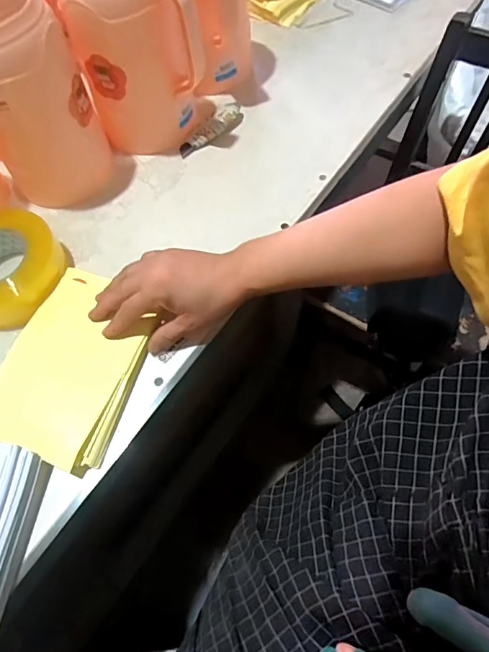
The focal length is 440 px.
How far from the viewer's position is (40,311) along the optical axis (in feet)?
1.608

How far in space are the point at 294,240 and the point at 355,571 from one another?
0.295 meters

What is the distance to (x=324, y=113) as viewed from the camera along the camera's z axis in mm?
664

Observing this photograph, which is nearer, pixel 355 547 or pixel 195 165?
pixel 355 547

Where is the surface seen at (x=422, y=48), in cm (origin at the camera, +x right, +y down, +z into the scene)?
(26.7, -42.0, 70.6)

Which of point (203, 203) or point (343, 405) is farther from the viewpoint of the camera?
point (343, 405)

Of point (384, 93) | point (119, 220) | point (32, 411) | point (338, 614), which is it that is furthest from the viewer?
point (384, 93)

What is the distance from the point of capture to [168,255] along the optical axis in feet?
1.510

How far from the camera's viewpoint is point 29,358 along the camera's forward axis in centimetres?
47.3

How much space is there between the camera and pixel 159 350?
470 millimetres

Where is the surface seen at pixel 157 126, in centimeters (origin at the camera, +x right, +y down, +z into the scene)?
(-12.3, -27.8, 62.1)

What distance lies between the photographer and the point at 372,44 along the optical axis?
0.724 m

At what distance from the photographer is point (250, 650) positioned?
372 mm

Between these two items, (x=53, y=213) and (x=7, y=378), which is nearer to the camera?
(x=7, y=378)

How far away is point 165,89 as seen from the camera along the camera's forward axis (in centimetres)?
58.6

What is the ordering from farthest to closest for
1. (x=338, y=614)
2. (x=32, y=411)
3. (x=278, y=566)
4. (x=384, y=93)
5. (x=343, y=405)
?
(x=343, y=405) > (x=384, y=93) > (x=32, y=411) > (x=278, y=566) > (x=338, y=614)

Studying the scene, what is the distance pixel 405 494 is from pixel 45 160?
21.13 inches

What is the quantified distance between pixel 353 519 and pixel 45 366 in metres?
0.351

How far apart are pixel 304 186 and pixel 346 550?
0.422 m

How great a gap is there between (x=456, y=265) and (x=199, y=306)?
8.90 inches

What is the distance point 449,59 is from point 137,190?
18.63 inches

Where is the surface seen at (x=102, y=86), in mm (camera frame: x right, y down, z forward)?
(-176, -294, 544)

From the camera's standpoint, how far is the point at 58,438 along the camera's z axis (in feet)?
1.452
